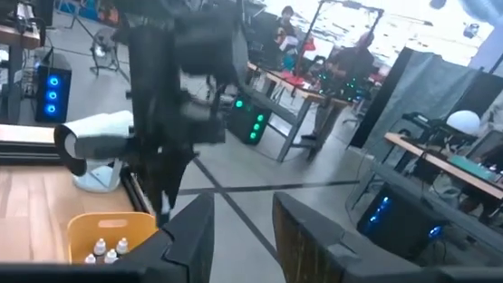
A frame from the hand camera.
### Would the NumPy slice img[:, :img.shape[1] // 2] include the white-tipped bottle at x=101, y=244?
yes

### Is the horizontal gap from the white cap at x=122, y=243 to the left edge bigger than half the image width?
no

